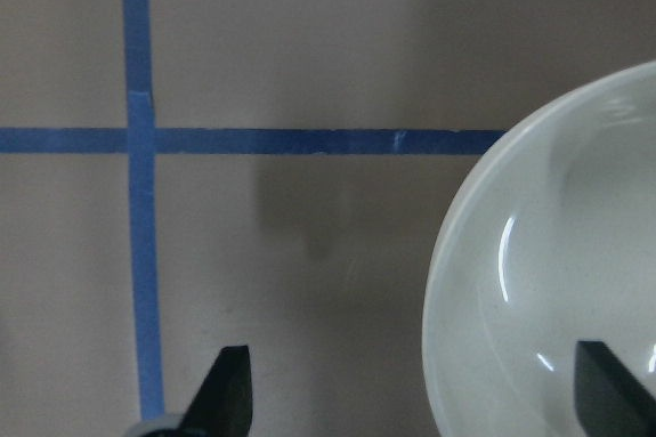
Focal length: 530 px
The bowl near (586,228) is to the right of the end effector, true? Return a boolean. true
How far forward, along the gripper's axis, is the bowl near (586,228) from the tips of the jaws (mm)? 50 mm
